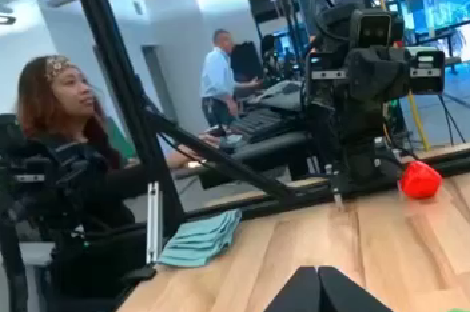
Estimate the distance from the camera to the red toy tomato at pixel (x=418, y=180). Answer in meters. Approx. 0.647 m
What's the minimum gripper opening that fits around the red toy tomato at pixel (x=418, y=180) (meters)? Approx. 0.055 m
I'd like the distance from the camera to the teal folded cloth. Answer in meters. Approx. 0.688 m
